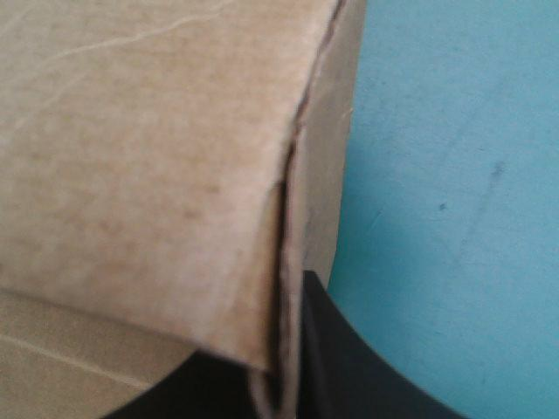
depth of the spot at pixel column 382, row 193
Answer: 10.6 in
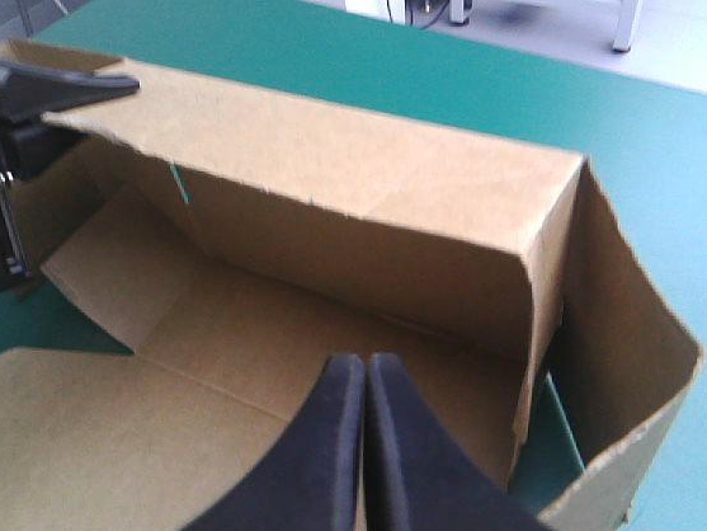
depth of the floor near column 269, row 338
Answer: 18.0 in
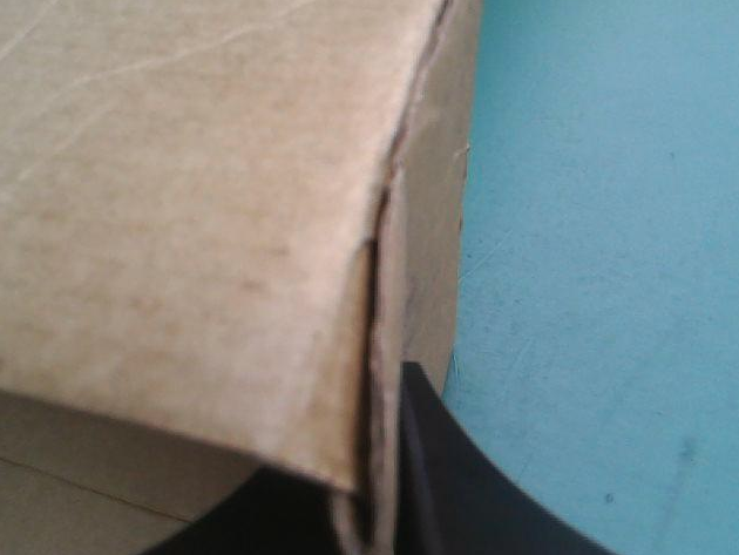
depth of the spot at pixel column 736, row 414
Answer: 9.4 in
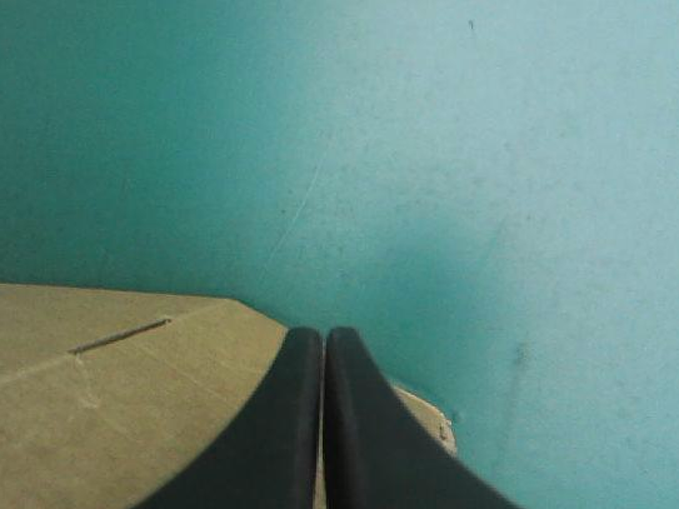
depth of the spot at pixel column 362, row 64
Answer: 10.7 in
